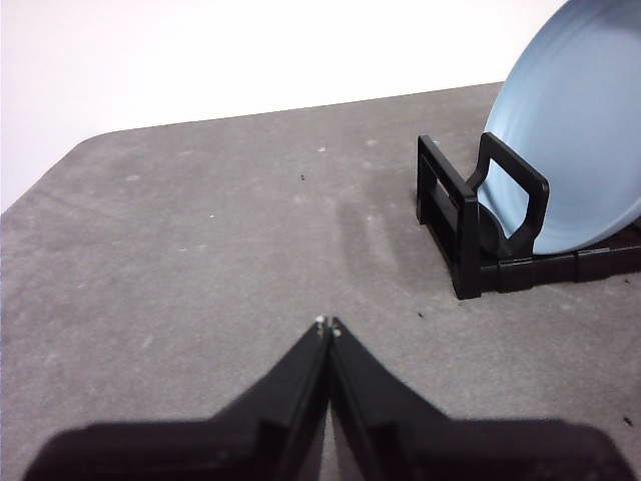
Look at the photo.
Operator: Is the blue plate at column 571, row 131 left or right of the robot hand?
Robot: Right
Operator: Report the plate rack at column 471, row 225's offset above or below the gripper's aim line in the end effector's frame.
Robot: Down 2.1 cm
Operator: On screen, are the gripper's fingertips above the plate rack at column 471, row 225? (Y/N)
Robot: N
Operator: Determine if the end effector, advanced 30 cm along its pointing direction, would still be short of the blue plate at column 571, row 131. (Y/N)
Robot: N
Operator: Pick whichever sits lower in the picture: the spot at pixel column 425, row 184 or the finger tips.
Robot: The finger tips
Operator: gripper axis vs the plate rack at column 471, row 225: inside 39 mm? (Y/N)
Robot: N
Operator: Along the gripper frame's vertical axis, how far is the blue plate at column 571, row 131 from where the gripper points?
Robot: Up 2.8 cm
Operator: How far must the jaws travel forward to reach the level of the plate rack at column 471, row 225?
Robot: 16.0 cm
